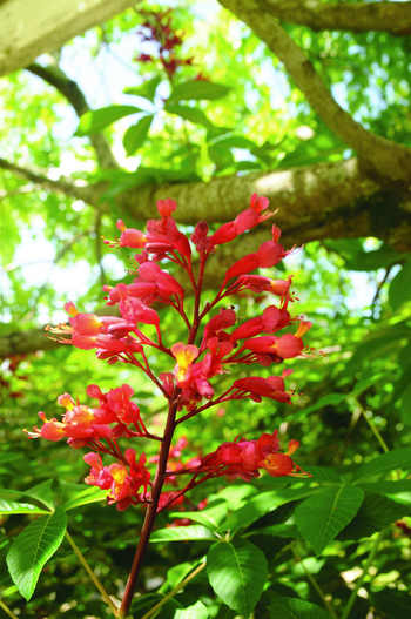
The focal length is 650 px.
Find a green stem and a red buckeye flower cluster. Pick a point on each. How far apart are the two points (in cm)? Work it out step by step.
Green stem: at (92, 574), depth ≈ 38.6 cm
Red buckeye flower cluster: at (182, 358), depth ≈ 35.6 cm
Difference in the image plane ≈ 14.1 cm
Depth difference = 38.6 - 35.6 = 3.0 cm
Distance = √(difference in the image plane² + depth difference²) = √(14.1² + 3.0²) = 14.4 cm
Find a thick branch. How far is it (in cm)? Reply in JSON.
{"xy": [78, 106], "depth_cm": 123.4}
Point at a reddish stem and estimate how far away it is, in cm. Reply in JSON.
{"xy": [152, 508], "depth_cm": 35.7}
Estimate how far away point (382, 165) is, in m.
0.65
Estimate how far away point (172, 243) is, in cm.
40.6
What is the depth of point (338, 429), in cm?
124.1
